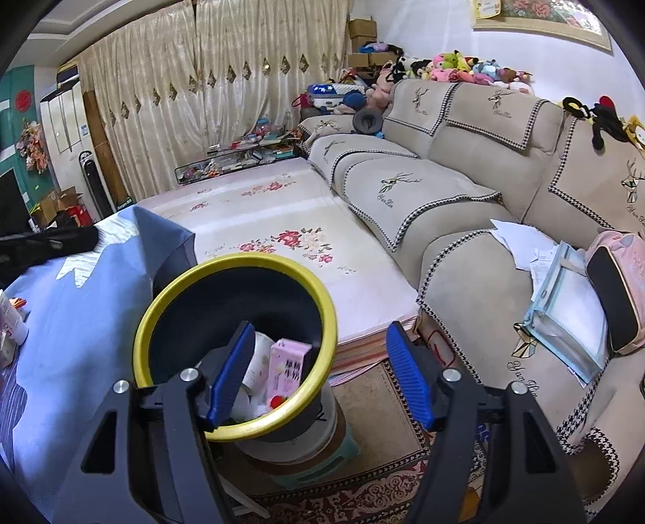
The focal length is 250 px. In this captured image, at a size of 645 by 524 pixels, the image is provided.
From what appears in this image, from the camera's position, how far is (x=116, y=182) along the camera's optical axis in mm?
1927

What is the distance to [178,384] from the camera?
66 mm

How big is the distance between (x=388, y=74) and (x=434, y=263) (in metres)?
1.90

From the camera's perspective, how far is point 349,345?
75.7 cm

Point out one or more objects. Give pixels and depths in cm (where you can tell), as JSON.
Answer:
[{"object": "beige sofa", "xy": [464, 202], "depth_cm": 77.8}, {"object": "blue tablecloth", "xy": [81, 323]}, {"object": "pink bag", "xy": [617, 286]}, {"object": "pink strawberry milk carton", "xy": [286, 371], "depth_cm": 32.2}, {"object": "floral mat", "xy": [282, 226], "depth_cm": 128.5}, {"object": "white cup", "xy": [258, 363], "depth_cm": 34.4}]

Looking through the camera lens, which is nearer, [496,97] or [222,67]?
[496,97]

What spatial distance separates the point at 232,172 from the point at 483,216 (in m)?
2.09

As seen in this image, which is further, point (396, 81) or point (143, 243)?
point (396, 81)

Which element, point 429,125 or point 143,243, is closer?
point 143,243

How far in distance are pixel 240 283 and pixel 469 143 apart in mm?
1279

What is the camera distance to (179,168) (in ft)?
7.12

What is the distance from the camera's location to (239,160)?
2.16m

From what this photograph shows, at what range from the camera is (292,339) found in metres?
0.36

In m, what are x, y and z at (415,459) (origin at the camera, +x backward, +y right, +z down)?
(-0.558, 0.304, 0.616)

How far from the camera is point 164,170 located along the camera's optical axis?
7.266ft

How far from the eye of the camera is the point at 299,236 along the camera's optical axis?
3.908 ft

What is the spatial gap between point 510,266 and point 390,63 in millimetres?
2050

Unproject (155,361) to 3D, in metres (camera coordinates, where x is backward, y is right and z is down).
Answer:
(-0.231, -0.196, 0.115)
